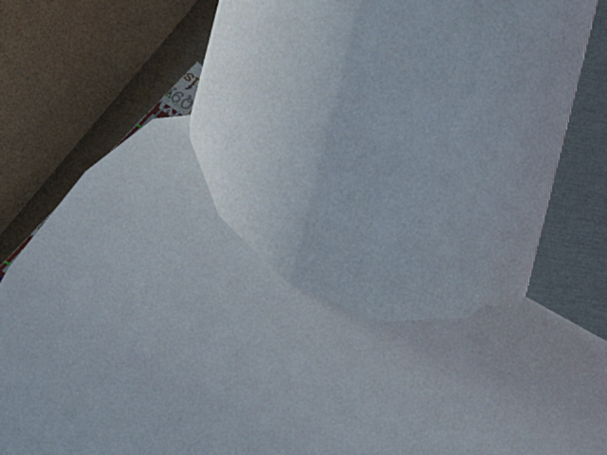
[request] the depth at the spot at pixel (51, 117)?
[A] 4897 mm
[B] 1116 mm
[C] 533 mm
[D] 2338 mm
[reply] C
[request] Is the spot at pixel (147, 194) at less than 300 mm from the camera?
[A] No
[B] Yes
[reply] B
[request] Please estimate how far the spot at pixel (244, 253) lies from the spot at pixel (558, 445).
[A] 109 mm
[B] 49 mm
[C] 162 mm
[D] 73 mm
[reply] B
